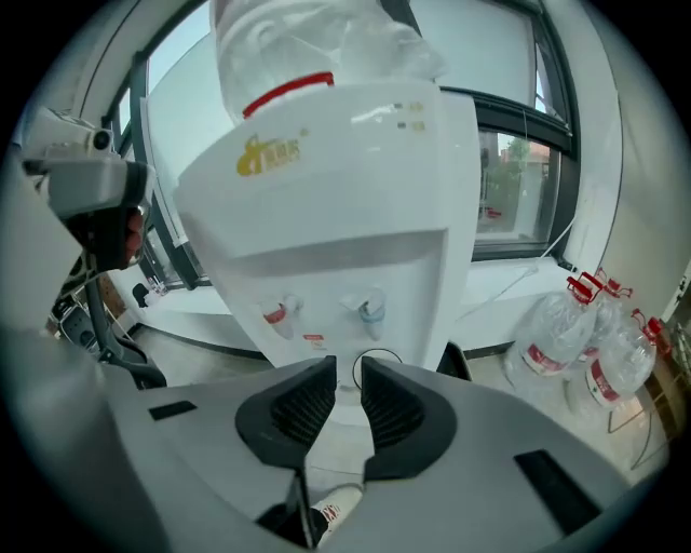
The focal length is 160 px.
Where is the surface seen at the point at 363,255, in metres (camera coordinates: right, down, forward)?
(0.015, -0.020, 0.155)

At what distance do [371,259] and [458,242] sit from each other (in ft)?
0.27

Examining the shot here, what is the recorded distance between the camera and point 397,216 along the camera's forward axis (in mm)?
122

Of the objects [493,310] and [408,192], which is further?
[493,310]

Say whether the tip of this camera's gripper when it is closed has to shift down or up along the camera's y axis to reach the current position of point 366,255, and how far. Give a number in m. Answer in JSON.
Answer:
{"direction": "up", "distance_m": 0.073}

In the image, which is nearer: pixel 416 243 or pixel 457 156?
pixel 457 156

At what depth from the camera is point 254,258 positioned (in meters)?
0.17

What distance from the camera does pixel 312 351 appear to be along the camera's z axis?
24.7 centimetres

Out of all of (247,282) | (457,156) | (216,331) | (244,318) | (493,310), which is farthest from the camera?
(216,331)

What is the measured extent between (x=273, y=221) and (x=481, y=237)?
1.14 metres

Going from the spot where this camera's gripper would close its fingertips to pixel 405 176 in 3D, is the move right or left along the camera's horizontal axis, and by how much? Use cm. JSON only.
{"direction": "right", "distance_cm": 4.9}

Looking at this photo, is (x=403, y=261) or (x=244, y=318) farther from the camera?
(x=244, y=318)

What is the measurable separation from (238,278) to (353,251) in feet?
0.50

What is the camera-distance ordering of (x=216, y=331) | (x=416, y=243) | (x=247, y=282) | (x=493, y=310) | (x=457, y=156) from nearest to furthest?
(x=457, y=156) → (x=416, y=243) → (x=247, y=282) → (x=493, y=310) → (x=216, y=331)

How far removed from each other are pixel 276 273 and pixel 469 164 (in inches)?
8.20

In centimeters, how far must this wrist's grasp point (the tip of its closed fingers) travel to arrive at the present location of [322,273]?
8.7

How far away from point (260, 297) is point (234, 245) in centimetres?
7.5

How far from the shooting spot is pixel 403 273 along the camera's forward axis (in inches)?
6.33

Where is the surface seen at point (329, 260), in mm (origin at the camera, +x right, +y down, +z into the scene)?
(-18, -16, 161)

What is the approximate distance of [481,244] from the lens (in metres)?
0.76

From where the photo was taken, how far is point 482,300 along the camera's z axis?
535 mm

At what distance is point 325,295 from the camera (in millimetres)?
186

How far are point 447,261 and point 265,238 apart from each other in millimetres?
176

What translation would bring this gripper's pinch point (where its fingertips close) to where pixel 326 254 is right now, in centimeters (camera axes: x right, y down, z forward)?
(-1.4, -7.5, 5.0)

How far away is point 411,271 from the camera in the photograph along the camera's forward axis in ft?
0.52

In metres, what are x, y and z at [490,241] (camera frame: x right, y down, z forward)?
(0.836, -0.206, 0.765)

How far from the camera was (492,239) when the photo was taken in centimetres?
77.2
